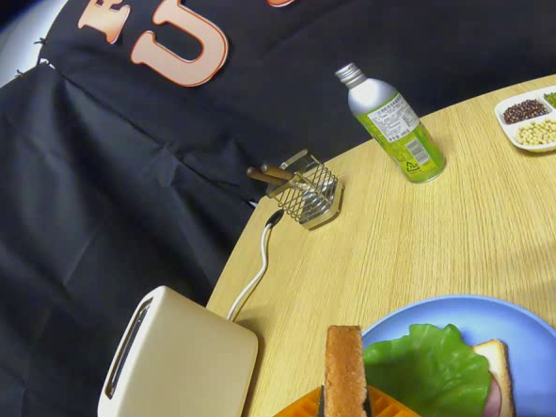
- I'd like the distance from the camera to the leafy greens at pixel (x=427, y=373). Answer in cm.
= 15.5
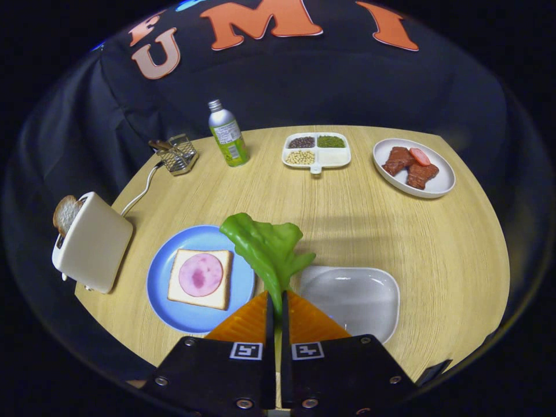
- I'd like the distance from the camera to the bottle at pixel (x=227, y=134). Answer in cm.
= 38.0
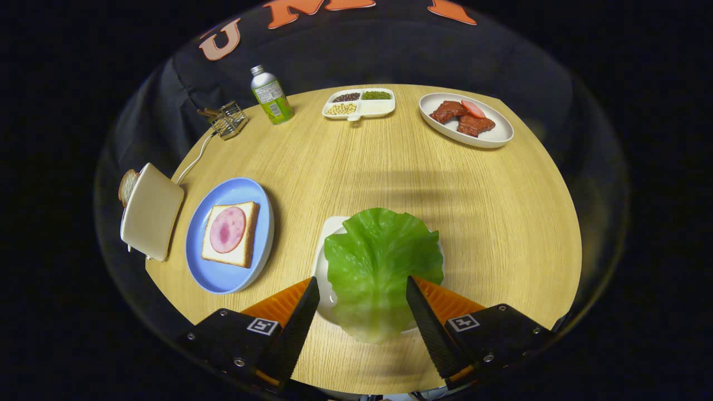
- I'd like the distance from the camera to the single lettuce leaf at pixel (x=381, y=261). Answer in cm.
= 14.9
